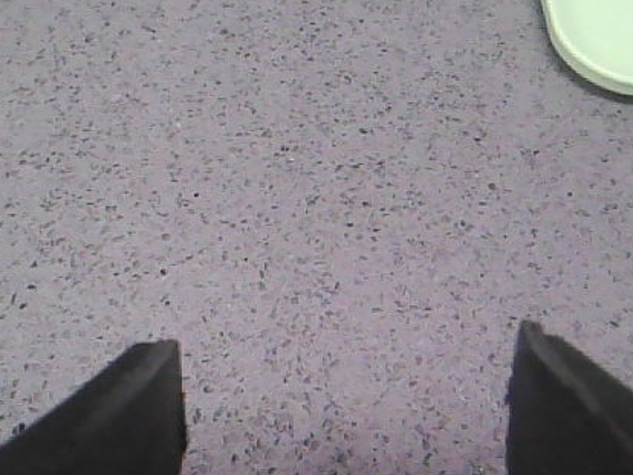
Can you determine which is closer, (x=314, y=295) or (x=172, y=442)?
(x=172, y=442)

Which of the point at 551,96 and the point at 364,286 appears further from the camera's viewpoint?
the point at 551,96

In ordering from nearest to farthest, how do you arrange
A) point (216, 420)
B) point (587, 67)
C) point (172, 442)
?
point (172, 442)
point (216, 420)
point (587, 67)

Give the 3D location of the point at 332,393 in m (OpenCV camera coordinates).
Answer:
(0.005, 0.047, 0.230)

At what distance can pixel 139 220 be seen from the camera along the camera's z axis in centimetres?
25.8

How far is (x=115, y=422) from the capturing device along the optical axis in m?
0.091

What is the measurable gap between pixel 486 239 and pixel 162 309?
113 mm

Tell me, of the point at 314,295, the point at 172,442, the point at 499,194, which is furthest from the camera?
the point at 499,194

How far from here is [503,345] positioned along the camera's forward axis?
24.1 centimetres

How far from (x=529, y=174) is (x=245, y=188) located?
107mm

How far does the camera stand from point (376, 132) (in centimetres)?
28.6

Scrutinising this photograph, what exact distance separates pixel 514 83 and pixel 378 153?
2.77 inches

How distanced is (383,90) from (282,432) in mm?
142

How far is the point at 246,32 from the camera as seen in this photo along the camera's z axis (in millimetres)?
309

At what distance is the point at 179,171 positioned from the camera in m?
0.270

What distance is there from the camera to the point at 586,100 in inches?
11.86

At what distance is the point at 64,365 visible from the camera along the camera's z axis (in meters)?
0.231

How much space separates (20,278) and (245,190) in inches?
3.09

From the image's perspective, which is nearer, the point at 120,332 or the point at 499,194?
the point at 120,332

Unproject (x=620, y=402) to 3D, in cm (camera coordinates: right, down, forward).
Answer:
(3.7, 2.0, 9.0)

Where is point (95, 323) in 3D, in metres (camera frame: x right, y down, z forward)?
(-0.069, 0.027, 0.238)

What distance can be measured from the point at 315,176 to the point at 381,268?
44mm

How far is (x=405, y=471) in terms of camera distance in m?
0.219
